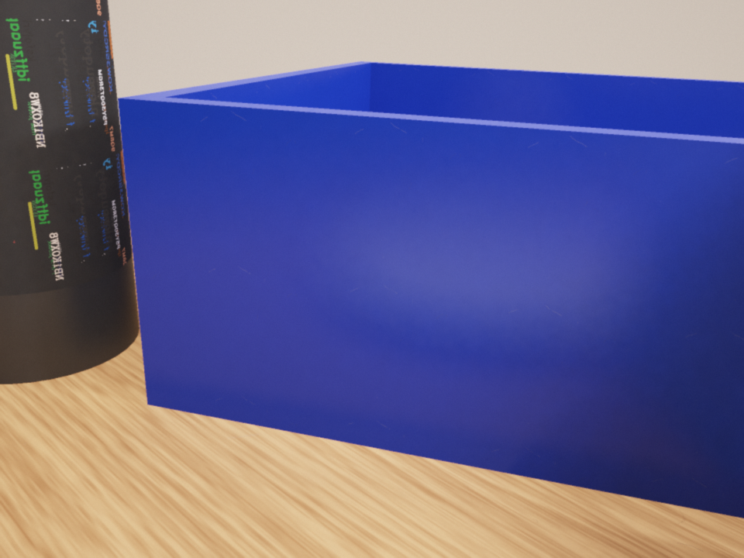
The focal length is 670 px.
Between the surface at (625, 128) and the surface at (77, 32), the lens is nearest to the surface at (77, 32).
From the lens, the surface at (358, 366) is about 237mm away.
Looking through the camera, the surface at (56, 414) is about 260mm away.
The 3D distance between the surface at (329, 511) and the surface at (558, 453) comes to 80mm.
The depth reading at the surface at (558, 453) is 228mm.
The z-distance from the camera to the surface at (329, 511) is 215mm.
